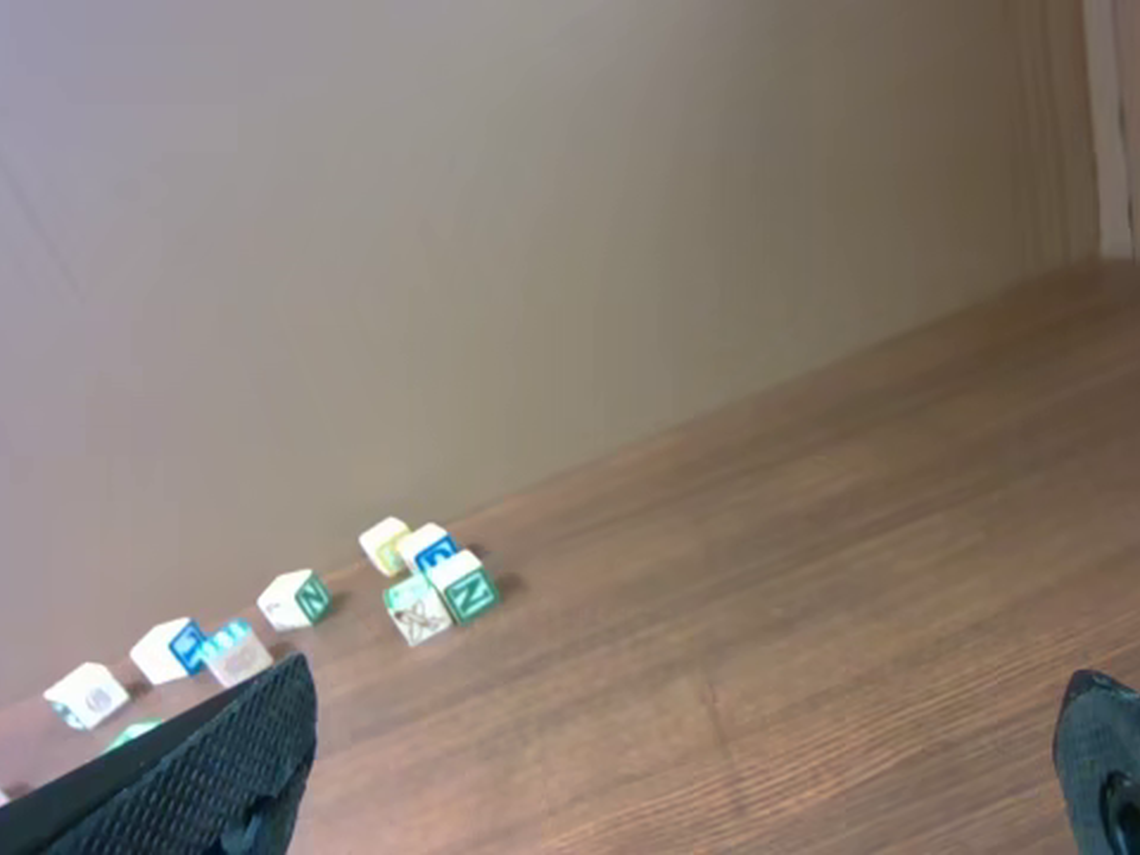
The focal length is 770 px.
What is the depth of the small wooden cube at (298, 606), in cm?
55.4
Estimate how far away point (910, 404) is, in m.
0.559
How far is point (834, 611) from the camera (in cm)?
38.9
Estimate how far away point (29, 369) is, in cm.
51.9
